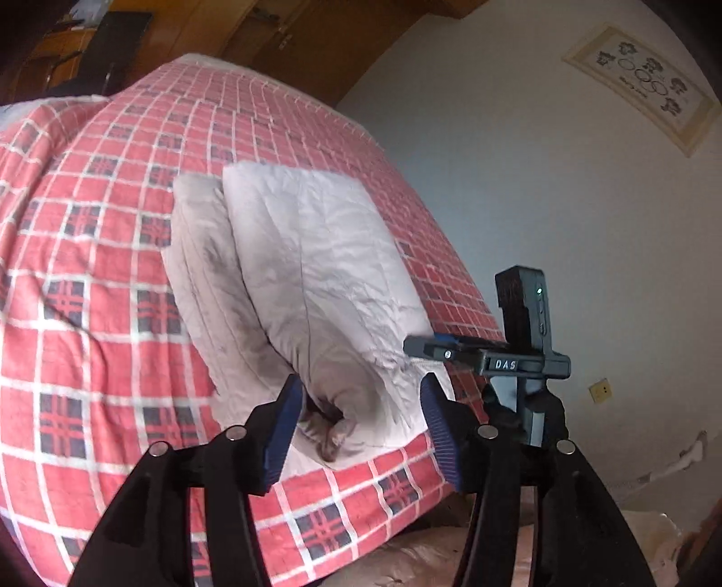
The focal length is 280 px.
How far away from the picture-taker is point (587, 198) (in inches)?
32.89

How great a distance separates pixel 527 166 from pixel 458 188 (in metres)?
0.414

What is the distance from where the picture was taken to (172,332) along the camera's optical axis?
0.201 meters

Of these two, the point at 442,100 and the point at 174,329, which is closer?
the point at 174,329

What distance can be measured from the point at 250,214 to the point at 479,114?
1.633 m

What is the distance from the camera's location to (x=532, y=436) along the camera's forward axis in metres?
0.275

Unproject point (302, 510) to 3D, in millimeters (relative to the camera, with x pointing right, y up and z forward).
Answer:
(-57, -192, 212)

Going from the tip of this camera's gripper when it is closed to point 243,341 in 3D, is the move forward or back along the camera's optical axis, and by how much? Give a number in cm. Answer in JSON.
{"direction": "forward", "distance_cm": 8.8}

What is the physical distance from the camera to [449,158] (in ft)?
4.572

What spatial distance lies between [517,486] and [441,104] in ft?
6.620

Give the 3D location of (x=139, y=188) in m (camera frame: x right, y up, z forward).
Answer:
(-0.277, 0.151, 0.239)

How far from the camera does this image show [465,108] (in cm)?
129.2

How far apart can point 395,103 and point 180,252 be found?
221.5cm

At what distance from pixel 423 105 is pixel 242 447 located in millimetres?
2133

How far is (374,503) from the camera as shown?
0.264 meters

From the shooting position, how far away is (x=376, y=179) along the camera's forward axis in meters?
0.754

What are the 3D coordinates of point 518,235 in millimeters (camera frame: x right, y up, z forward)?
(730, 341, 1113)

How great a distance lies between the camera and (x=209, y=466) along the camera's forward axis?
2.43 inches

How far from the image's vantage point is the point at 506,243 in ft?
3.792

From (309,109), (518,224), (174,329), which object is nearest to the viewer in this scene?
(174,329)

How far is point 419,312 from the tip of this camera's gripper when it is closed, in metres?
0.201

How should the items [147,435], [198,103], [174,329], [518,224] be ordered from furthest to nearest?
[518,224], [198,103], [174,329], [147,435]

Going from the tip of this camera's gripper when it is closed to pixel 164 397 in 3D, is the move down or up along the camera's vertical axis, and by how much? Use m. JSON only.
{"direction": "down", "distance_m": 0.035}

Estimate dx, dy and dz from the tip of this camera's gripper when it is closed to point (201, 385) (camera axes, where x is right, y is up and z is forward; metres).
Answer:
(-0.134, -0.030, 0.071)

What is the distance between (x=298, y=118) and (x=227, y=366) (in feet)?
2.658

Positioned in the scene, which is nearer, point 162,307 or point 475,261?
point 162,307

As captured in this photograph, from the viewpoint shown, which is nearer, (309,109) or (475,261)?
(309,109)
